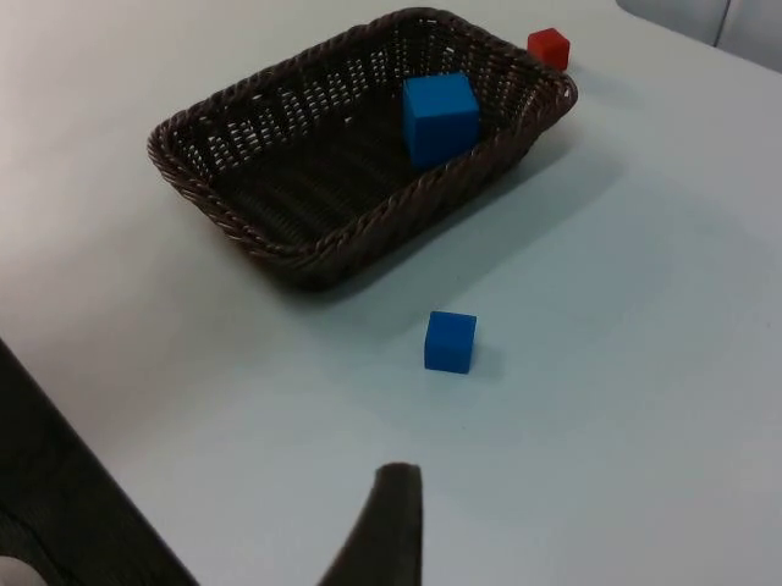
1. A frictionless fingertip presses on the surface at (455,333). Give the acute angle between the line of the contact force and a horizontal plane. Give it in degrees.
around 85°
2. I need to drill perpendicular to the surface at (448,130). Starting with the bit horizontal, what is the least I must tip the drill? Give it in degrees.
around 2°
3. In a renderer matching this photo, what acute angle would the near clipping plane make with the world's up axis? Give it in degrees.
around 47°
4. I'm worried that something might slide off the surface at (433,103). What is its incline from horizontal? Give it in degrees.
around 2°
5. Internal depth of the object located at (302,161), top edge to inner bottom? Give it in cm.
around 5.9 cm
